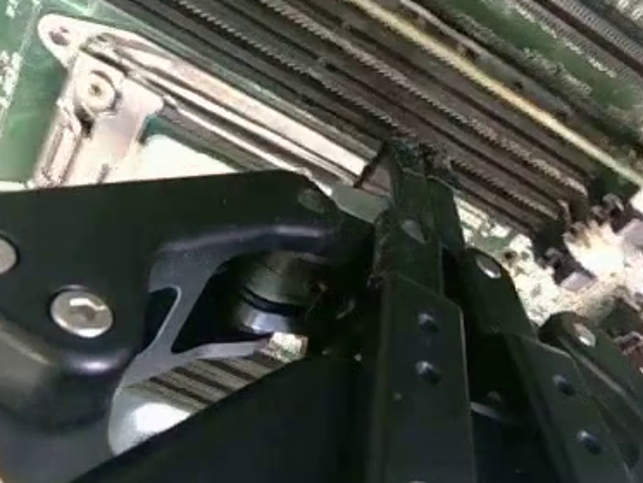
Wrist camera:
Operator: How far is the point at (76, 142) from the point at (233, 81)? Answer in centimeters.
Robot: roughly 4.3 cm
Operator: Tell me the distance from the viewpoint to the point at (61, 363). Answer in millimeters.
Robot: roughly 66 mm
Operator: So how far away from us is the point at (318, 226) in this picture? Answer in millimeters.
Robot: roughly 105 mm
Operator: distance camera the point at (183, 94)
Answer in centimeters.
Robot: roughly 16.2 cm
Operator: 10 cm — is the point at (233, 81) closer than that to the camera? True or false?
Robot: false
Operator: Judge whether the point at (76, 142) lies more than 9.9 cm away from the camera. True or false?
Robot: true
